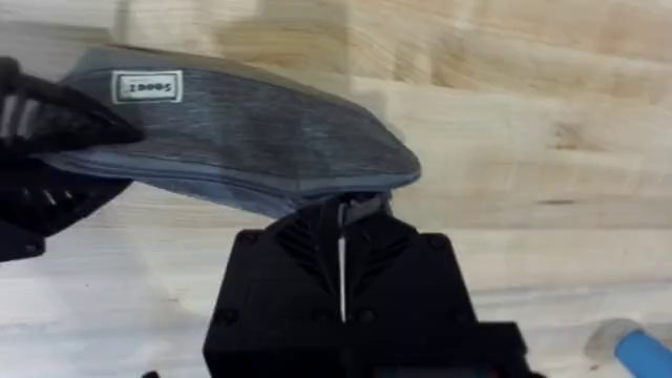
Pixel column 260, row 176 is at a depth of 8.8 in.
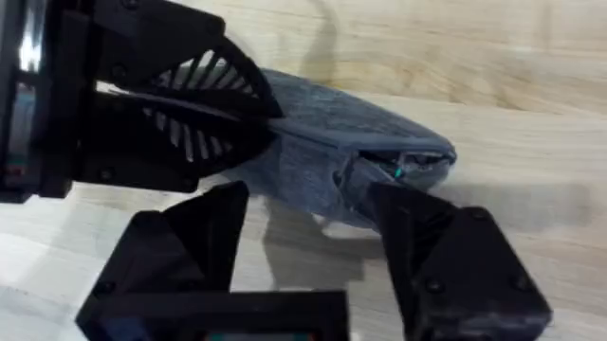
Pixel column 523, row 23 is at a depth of 10.6 in.
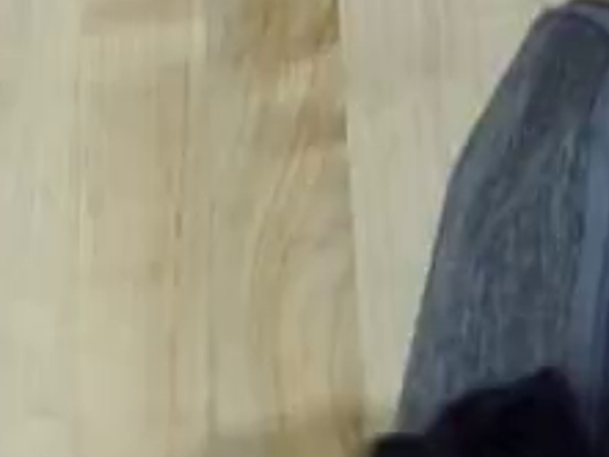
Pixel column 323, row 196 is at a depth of 12.5 in.
